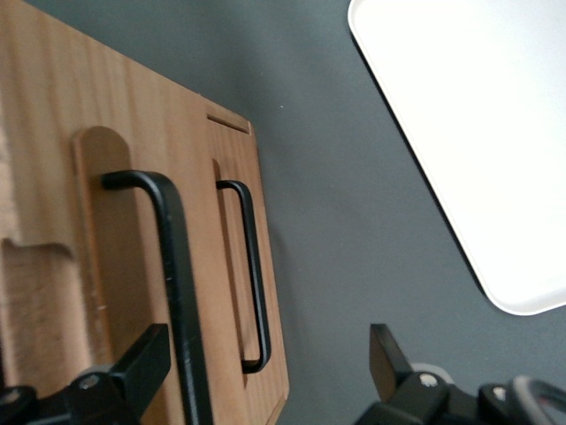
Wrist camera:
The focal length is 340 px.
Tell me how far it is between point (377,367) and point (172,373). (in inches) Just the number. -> 3.9
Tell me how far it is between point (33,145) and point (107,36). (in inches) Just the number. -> 17.1
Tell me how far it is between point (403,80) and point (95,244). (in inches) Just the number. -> 13.5
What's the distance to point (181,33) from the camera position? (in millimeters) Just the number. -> 431
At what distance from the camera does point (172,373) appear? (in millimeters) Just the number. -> 165
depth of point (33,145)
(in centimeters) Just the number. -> 11.9
